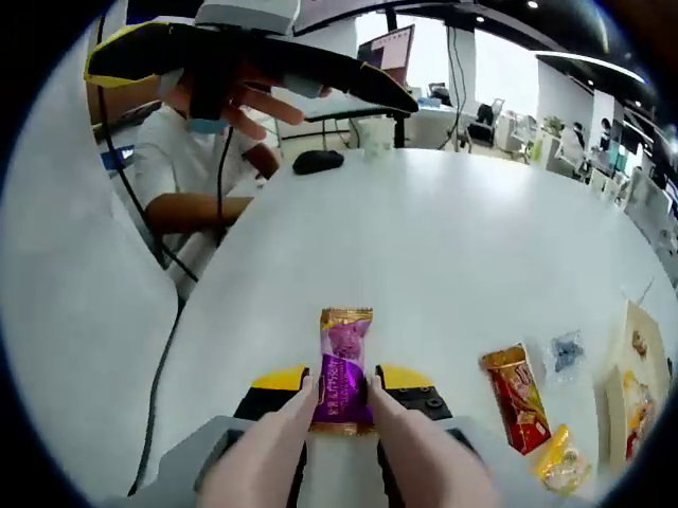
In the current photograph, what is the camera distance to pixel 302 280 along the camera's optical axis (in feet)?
0.648

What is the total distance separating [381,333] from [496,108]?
8.240ft

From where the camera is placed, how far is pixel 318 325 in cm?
16.4

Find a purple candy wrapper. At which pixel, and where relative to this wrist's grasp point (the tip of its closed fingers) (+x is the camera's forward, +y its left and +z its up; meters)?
(341,373), offset (-0.009, 0.012, -0.008)

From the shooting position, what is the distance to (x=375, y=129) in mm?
364

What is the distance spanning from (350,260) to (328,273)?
0.079ft

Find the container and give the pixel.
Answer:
(618, 373)

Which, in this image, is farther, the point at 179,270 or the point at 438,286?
the point at 179,270

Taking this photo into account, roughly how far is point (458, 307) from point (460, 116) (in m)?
2.113

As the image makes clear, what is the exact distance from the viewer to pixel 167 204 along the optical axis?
312 millimetres

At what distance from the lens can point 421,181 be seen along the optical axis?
1.077ft

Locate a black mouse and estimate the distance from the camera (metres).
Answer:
(318, 161), 0.384 metres

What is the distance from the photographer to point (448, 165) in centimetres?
38.4

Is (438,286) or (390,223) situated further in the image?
(390,223)

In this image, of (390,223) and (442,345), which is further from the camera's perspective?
(390,223)

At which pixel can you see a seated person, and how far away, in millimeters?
(196,175), 478 millimeters

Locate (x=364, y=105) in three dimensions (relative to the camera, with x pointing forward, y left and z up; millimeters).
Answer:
(451, -53, 387)

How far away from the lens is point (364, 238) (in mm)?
233

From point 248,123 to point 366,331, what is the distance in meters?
0.194

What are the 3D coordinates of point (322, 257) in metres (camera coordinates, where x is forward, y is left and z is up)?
(0.218, 0.020, 0.005)

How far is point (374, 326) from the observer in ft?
0.521
